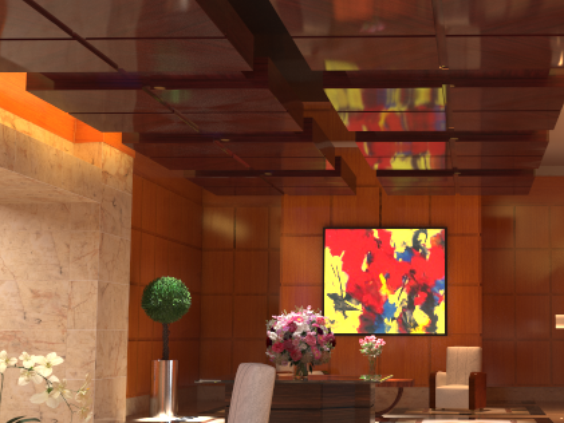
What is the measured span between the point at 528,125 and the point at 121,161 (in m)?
5.94

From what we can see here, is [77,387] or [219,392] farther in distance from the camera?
[219,392]

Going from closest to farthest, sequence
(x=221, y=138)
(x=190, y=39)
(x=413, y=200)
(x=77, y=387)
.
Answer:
1. (x=190, y=39)
2. (x=221, y=138)
3. (x=77, y=387)
4. (x=413, y=200)

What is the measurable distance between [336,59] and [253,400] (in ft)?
11.7

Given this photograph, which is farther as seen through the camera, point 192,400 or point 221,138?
point 192,400

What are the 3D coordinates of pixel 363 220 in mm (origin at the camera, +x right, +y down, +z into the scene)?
(1318, 141, 19095)

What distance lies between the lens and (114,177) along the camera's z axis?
15.5 metres

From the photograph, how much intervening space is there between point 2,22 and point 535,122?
5.58m

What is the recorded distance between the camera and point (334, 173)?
1621 cm

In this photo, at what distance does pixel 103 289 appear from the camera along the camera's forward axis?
49.3 feet

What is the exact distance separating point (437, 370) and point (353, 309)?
1.65m

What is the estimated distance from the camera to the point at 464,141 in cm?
1309

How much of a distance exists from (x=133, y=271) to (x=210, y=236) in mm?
4382

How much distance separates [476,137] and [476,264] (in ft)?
19.6

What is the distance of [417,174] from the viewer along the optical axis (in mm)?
16029

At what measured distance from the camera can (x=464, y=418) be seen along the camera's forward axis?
1622 cm

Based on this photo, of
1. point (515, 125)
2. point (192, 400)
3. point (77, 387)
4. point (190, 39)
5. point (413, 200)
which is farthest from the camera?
point (192, 400)

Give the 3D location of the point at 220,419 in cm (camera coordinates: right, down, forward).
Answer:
(-81, 281, 1627)

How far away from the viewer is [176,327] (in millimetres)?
19867

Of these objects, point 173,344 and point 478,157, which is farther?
point 173,344

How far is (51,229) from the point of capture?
15.0m

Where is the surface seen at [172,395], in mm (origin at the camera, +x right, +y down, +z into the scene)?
(-1498, 2550, 16772)

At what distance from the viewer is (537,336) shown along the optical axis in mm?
20586
